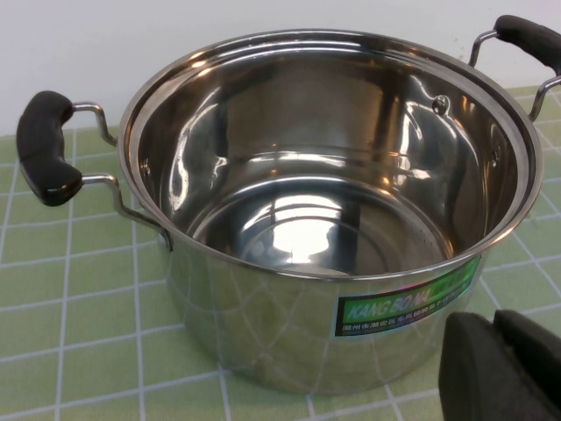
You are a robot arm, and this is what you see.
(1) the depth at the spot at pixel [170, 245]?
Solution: Estimated at 26.8 centimeters.
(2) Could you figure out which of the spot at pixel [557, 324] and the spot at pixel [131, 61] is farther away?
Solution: It's the spot at pixel [131, 61].
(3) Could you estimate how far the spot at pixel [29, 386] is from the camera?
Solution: Its depth is about 32.7 centimeters.
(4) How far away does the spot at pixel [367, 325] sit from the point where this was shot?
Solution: I'd say 25.7 centimeters.
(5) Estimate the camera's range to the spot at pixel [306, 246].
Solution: Roughly 41.7 centimeters.
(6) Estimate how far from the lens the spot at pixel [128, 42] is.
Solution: Close to 47.1 centimeters.
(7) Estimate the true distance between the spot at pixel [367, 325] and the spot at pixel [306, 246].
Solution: Straight line: 16.5 centimeters.
